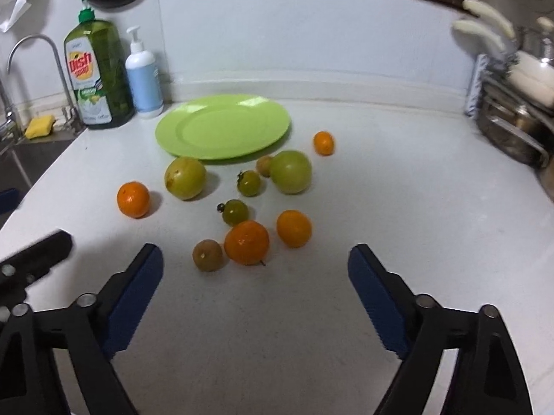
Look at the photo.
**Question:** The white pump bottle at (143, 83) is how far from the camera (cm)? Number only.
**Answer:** 44.3

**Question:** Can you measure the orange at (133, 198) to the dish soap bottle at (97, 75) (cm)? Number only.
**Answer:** 29.1

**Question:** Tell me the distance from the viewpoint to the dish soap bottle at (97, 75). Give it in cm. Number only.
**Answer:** 39.8

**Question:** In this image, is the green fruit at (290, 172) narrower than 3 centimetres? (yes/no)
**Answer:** no

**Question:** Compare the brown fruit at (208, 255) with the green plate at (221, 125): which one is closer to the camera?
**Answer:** brown fruit

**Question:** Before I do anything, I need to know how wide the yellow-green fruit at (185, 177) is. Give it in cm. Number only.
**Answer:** 4.8

